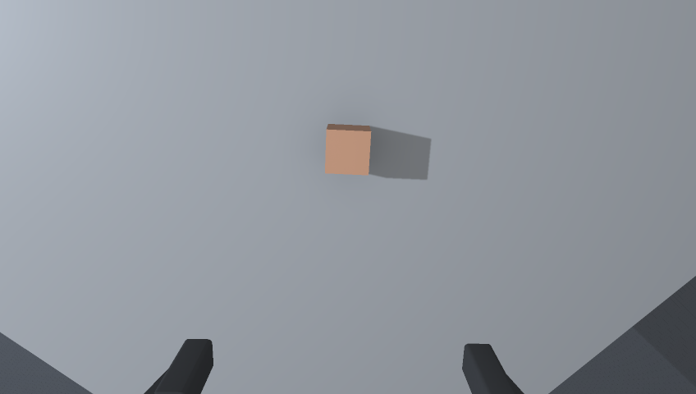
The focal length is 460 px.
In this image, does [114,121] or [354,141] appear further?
[114,121]

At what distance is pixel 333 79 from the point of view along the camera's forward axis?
34.1 centimetres

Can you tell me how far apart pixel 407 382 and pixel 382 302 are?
8.5 centimetres

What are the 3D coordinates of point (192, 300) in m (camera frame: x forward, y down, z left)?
(0.395, 0.090, 0.135)

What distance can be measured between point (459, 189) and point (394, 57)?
0.378 feet

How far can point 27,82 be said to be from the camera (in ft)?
1.123

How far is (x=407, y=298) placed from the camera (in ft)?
1.291

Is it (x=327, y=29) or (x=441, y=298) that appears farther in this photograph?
(x=441, y=298)

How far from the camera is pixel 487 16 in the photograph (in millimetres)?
328

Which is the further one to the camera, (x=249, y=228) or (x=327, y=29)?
(x=249, y=228)

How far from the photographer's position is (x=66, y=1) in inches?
12.83

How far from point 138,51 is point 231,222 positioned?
0.147m

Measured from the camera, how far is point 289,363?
41.3 cm

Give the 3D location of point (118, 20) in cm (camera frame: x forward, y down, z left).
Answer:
(32.9, -12.8, 16.6)

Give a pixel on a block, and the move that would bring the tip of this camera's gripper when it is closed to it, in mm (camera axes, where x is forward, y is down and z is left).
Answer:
(347,149), offset (211, -74, -2)

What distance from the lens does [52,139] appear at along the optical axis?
0.355 metres

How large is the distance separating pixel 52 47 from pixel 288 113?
17.9cm

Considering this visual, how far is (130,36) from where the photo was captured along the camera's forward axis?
13.10 inches
